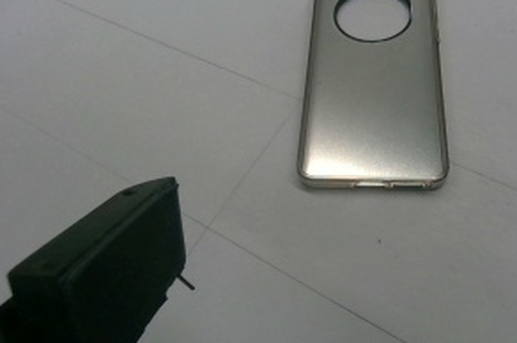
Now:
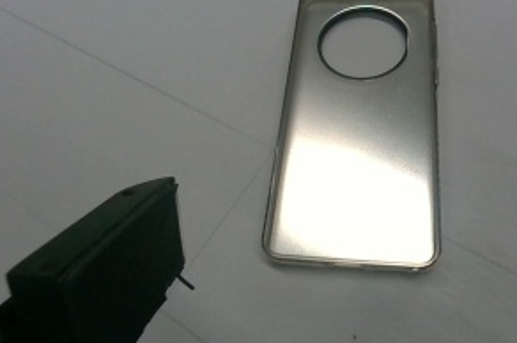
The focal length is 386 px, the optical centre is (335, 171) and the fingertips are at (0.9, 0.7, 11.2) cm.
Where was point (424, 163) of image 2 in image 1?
[431, 105]
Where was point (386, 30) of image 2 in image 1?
[392, 3]
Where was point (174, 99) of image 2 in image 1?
[209, 63]
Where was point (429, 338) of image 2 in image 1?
[442, 238]
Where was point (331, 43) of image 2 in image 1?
[346, 14]
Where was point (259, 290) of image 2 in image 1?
[295, 208]
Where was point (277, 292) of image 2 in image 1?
[311, 208]
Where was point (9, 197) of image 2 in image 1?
[67, 147]
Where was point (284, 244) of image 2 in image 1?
[316, 167]
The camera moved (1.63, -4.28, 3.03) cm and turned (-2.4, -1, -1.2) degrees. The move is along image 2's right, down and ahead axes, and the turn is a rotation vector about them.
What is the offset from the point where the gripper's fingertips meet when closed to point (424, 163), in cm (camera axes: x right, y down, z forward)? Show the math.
Match in image 1: (431, 105)
Lens distortion: small
With the camera's turn undone = (431, 105) rotated by (2.4, 1, 1.2) degrees = (441, 90)
Shift in y = 90 - 163 = -73 px
Pixels from centre = 90 - 171 = -81 px
Depth = (focal length * move down - pixels from centre * move ahead) / shift = (386 * (-4.28) - (-81) * 3.03) / (-73) = (-1652.08 - (-245.43)) / (-73) = -1406.65 / (-73) = 19.3 cm
Right of the camera = (x - centre x) * depth / focal length = (424 - 335) * 19.3 / 386 = 4.5 cm
Down from the camera = (y - centre y) * depth / focal length = (163 - 171) * 19.3 / 386 = -0.4 cm
From the fingertips = (right, down, depth) - fingertips = (4.5, -0.4, 19.3) - (0.9, 0.7, 11.2) = (3.6, -1.1, 8.1) cm
Between the fingers? no
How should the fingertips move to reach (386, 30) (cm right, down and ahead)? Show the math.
Match in image 1: (392, 3)
Lens distortion: small
With the camera's turn undone = (392, 3) rotated by (2.4, 1, 1.2) degrees = (404, -16)
Shift in y = -16 - 30 = -46 px
Pixels from centre = -16 - 171 = -187 px
Depth = (focal length * move down - pixels from centre * move ahead) / shift = (386 * (-4.28) - (-187) * 3.03) / (-46) = (-1652.08 - (-566.61)) / (-46) = -1085.47 / (-46) = 23.6 cm
Right of the camera = (x - centre x) * depth / focal length = (386 - 335) * 23.6 / 386 = 3.1 cm
Down from the camera = (y - centre y) * depth / focal length = (30 - 171) * 23.6 / 386 = -8.6 cm
From the fingertips = (right, down, depth) - fingertips = (3.1, -8.6, 23.6) - (0.9, 0.7, 11.2) = (2.2, -9.3, 12.4) cm
Between the fingers? no
